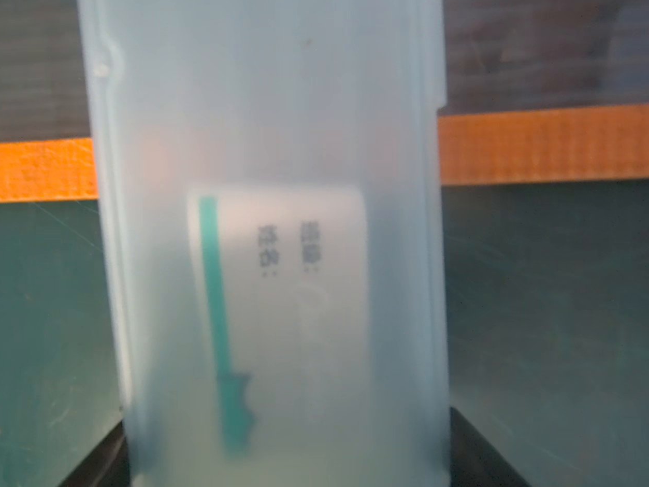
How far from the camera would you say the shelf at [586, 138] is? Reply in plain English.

12.2 cm, roughly.

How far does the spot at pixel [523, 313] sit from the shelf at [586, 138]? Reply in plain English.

About 5.8 cm.

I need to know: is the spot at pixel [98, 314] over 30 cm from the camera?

nope

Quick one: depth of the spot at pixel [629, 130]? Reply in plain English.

Looks like 12.2 cm.

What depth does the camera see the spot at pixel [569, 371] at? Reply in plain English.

The camera is 14.1 cm from the spot at pixel [569, 371].

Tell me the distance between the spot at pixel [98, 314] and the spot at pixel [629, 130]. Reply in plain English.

Close to 19.5 cm.

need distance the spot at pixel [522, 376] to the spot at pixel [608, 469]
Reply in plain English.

Roughly 4.1 cm in a straight line.

